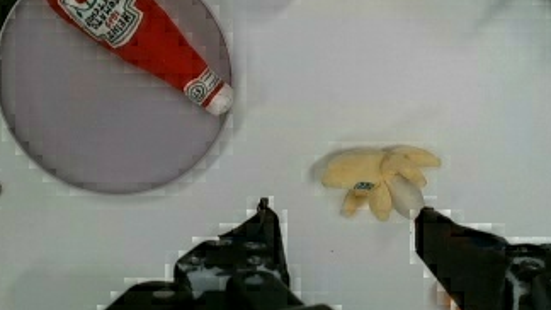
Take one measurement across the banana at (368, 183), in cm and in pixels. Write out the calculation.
Actual span ~ 11.4 cm
Edge pixels: (324, 186), (426, 181)
Apparent span = sqrt((426 - 324)**2 + (186 - 181)**2) = 102 px
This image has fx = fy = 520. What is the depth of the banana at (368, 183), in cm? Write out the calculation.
Distance = focal length * actual span / apparent span = 520 * 11.4 / 102 = 58.1 cm
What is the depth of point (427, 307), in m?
0.606
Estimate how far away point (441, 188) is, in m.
0.610
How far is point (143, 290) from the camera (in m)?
0.104
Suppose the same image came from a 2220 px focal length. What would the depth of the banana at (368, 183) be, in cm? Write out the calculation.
Distance = focal length * actual span / apparent span = 2220 * 11.4 / 102 = 248.1 cm
